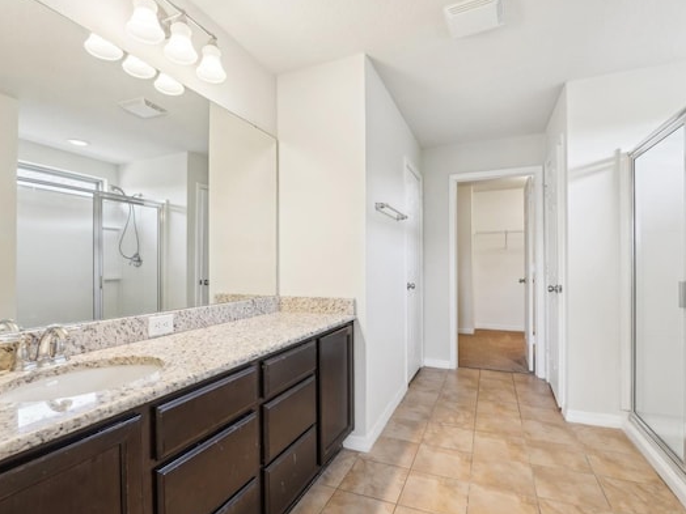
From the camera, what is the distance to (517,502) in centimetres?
175

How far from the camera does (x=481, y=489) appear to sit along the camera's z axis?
6.05 feet

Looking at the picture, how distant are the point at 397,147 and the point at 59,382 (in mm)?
2717

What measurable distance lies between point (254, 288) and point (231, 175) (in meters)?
0.70

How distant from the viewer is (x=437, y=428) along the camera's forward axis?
2517mm

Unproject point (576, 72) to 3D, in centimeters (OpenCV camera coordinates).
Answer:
(161, -128, 257)

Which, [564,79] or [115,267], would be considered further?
[564,79]

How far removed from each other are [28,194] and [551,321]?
361 centimetres

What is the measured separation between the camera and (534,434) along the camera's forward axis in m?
2.44

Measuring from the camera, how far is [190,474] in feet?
3.39

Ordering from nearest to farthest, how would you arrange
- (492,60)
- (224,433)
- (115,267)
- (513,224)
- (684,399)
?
(224,433) < (115,267) < (684,399) < (492,60) < (513,224)

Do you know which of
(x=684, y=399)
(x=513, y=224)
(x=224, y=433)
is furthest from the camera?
(x=513, y=224)

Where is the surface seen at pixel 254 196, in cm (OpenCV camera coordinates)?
(-57, -38, 230)

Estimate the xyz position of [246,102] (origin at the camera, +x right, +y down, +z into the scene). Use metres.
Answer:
(-0.59, -0.94, 2.19)

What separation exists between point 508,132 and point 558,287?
5.58ft

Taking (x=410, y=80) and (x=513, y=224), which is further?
(x=513, y=224)

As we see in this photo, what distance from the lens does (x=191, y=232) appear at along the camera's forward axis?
6.24ft

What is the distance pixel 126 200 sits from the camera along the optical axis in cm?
152

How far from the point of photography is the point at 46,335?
1119mm

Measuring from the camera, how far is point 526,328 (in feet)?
13.3

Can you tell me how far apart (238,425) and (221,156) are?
1474mm

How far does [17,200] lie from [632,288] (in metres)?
3.35

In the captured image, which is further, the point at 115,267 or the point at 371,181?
the point at 371,181
